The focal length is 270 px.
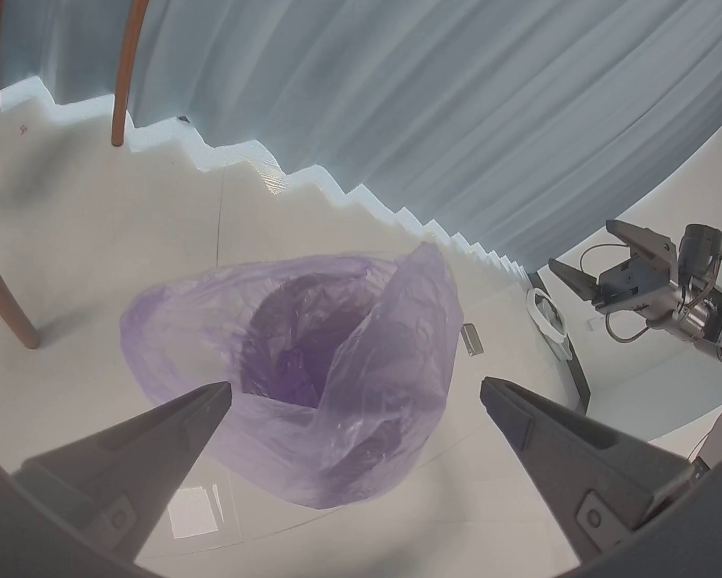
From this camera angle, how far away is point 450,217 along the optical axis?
1.142 meters

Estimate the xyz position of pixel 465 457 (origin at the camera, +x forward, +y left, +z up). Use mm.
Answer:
(641, -276, -453)

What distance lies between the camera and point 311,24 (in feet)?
1.251

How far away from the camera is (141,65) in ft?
1.052

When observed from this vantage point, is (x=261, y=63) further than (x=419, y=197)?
No

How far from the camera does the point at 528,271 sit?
192.4 cm

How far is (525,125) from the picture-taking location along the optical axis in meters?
0.706

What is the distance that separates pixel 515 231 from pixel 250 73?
143.6cm

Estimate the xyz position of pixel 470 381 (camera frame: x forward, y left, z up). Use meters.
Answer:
(0.813, -0.344, -0.297)

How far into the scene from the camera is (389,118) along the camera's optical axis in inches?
25.08

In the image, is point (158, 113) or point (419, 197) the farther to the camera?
point (419, 197)

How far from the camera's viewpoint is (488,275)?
55.05 inches

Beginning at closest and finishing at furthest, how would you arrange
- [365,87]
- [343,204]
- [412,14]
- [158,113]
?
[412,14]
[158,113]
[365,87]
[343,204]

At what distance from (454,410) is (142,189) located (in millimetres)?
924

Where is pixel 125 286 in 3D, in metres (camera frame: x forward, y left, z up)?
(0.348, 0.381, -0.008)

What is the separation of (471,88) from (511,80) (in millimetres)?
118

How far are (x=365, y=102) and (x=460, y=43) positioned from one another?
29.1 centimetres

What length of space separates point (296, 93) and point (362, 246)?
461mm

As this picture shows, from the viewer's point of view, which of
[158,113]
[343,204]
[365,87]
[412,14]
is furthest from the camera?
[343,204]

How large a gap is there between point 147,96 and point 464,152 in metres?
0.858

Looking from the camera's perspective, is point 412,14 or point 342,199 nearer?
point 412,14

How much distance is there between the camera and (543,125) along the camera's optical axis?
26.90 inches

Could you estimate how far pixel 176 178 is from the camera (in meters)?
0.488
